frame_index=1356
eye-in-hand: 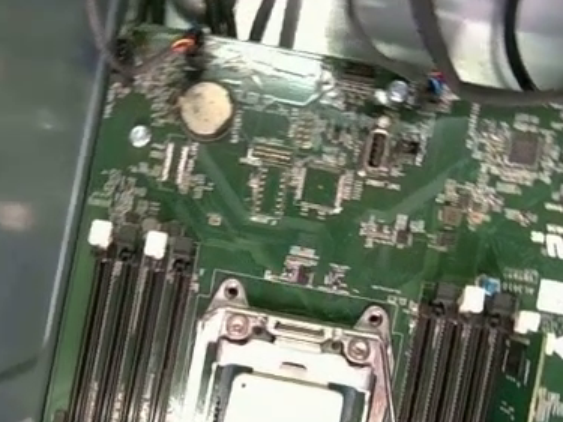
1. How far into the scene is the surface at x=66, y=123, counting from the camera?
8.1 in
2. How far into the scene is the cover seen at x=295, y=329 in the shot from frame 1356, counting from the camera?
8.7 in
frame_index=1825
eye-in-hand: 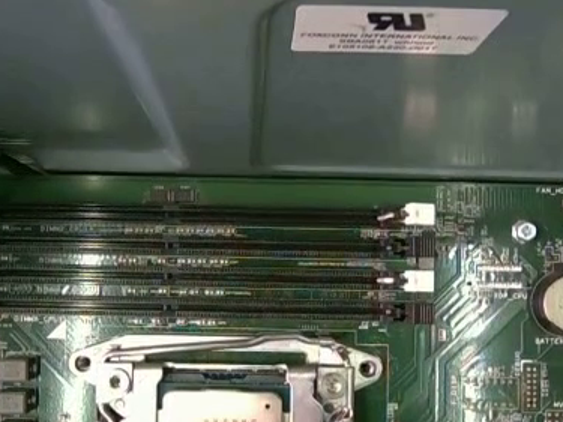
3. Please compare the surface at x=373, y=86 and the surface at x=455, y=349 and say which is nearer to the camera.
the surface at x=373, y=86
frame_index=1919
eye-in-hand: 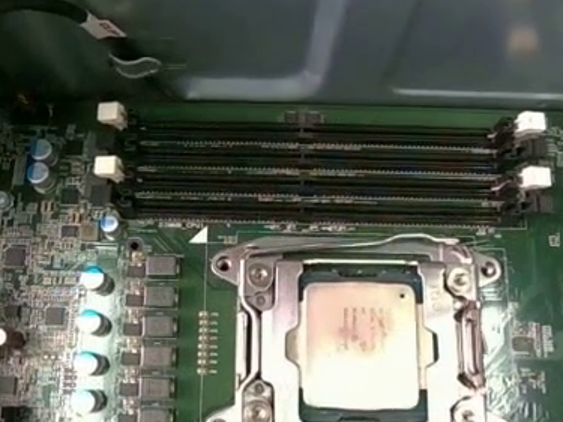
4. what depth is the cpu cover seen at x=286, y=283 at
8.0 in
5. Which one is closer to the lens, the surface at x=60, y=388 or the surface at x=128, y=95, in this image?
the surface at x=60, y=388
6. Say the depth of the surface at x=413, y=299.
8.0 in
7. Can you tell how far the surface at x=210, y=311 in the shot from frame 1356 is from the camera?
8.7 in
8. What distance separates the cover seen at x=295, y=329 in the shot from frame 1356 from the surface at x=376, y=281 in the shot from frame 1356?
1.4 in
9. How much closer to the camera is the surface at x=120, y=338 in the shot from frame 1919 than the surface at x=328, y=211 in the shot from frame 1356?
1.2 in
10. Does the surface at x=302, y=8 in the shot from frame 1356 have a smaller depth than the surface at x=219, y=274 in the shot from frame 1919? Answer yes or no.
no
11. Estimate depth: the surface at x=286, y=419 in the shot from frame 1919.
7.5 in
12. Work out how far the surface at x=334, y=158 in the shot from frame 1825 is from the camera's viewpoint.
7.2 in
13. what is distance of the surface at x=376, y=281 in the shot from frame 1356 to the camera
9.0 in
